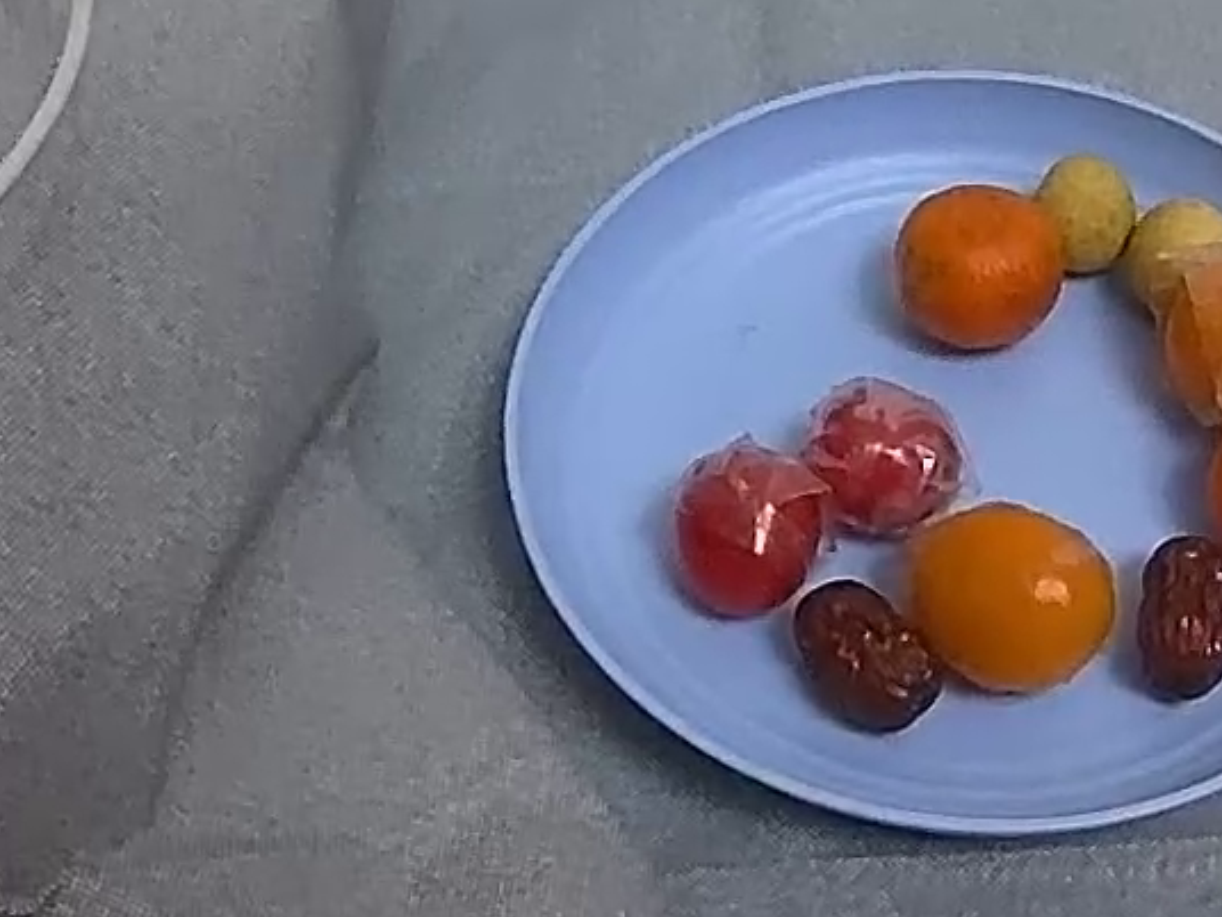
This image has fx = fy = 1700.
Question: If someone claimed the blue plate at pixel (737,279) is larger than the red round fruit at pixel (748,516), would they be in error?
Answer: no

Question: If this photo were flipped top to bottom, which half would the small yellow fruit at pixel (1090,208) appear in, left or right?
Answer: right

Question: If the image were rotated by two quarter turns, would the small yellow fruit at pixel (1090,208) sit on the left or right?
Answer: left

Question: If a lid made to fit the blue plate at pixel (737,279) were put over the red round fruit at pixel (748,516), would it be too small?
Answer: no

